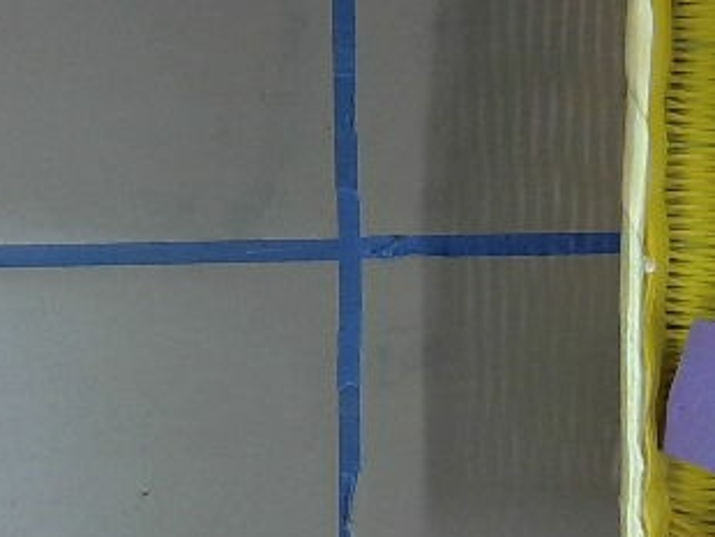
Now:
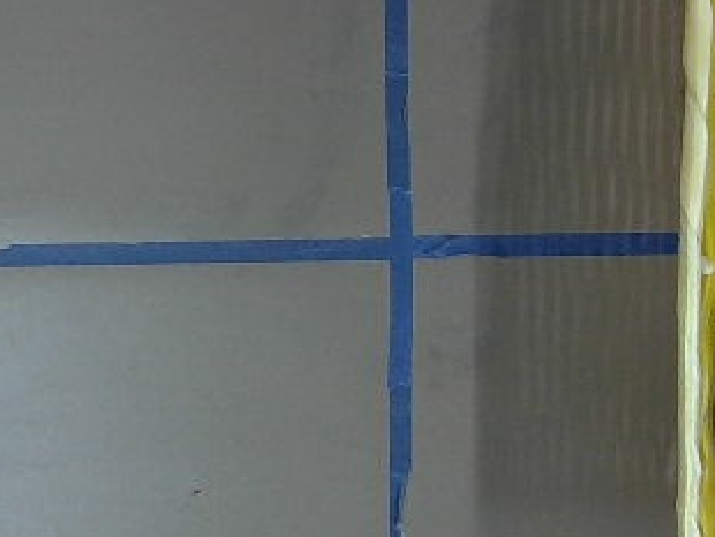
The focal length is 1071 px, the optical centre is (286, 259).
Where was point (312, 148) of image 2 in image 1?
[260, 149]
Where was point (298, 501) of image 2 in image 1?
[248, 502]
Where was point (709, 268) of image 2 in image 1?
[651, 267]
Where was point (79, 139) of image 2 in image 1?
[25, 139]
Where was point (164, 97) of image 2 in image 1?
[111, 98]
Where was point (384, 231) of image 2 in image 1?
[332, 232]
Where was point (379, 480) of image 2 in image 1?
[328, 480]
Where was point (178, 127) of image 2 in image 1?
[125, 128]
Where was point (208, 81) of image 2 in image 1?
[156, 82]
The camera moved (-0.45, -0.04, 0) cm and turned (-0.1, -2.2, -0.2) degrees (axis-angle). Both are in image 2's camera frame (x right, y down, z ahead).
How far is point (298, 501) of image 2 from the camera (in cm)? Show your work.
Same point in image 1: (248, 502)
Lens distortion: small
Without the rotation = (248, 502) rotated by (0.1, 2.2, 0.2) degrees = (288, 500)
Parallax in x = 288 − 298 = -10 px
Pixels from centre = 288 − 286 = 2 px
Depth = (focal length × move right − pixels from centre × move ahead) / parallax = (1071 × (-0.45) − 2 × 0) / (-10) = (-481.95 − 0) / (-10) = -481.95 / (-10) = 48.2 cm
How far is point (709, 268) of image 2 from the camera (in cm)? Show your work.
Same point in image 1: (651, 267)
Lens distortion: small
Without the rotation = (651, 267) rotated by (0.1, 2.2, 0.2) degrees = (697, 267)
Parallax in x = 697 − 709 = -12 px
Pixels from centre = 697 − 286 = 411 px
Depth = (focal length × move right − pixels from centre × move ahead) / parallax = (1071 × (-0.45) − 411 × 0) / (-12) = (-481.95 − 0) / (-12) = -481.95 / (-12) = 40.2 cm
